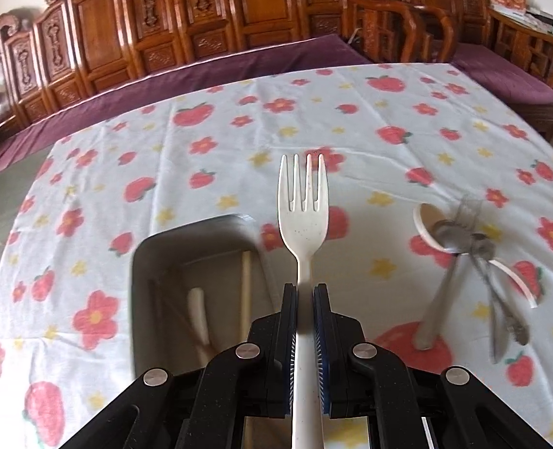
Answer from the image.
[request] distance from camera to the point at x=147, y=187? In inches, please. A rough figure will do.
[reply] roughly 16 inches
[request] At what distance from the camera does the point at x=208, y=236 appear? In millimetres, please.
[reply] roughly 281 millimetres
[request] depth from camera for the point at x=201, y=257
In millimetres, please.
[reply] roughly 302 millimetres
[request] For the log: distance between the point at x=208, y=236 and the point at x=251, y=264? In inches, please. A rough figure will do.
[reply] roughly 2 inches
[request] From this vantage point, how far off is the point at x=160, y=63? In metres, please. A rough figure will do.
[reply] roughly 1.05 metres
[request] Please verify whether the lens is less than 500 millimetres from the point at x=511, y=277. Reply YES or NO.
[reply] YES
